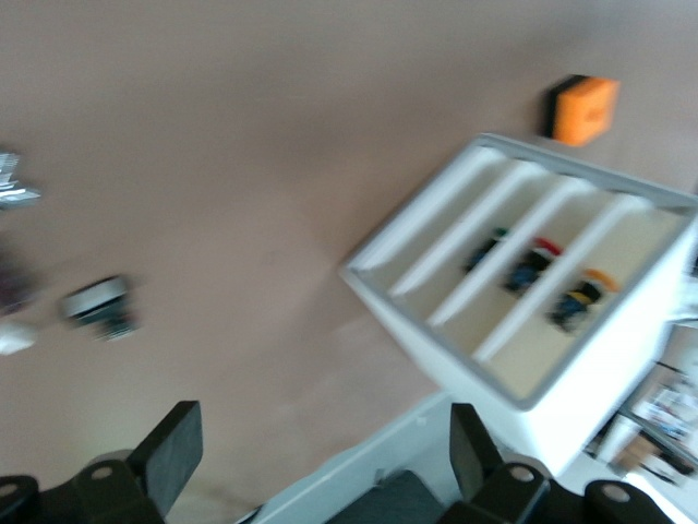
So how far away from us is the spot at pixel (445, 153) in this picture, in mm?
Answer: 586 mm.
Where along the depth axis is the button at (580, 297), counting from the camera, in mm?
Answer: Close to 482 mm.
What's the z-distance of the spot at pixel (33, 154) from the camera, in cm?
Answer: Close to 32.7 cm.
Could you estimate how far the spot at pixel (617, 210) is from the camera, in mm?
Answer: 455 mm, roughly.
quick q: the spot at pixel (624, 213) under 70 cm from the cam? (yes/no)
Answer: Yes.
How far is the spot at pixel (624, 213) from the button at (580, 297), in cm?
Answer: 10.5 cm or so.
